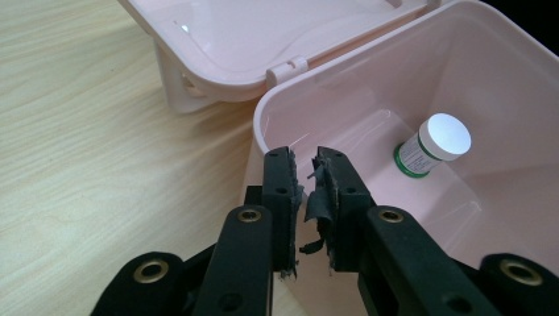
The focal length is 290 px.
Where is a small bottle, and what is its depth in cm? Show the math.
Position in the image: (441, 141)
Edges: (419, 129), (441, 160)
Size in pixels = √((441 - 419)² + (160 - 129)²) = 38 px
Real size ≈ 3.2 cm
Distance = focal length × real size / size in pixels = 290 × 3.2 / 38 = 24.4 cm
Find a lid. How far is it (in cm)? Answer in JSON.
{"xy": [227, 38], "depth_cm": 18.4}
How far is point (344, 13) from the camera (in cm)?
22.2
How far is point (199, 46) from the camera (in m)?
0.165
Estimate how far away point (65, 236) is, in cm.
19.7
